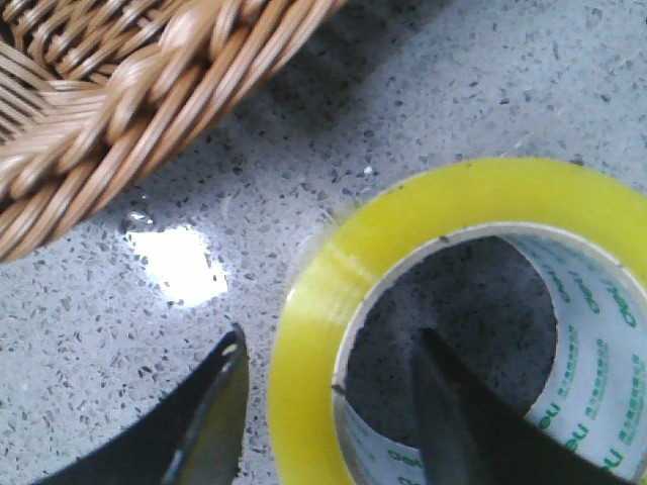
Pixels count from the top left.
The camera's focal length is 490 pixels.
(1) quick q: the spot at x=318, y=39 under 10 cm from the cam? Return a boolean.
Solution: false
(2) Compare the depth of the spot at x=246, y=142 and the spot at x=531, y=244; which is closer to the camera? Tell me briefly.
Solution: Going with the spot at x=531, y=244.
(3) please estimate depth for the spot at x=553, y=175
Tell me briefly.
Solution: 11.1 cm or so.
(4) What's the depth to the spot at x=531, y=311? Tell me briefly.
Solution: Approximately 16.0 cm.
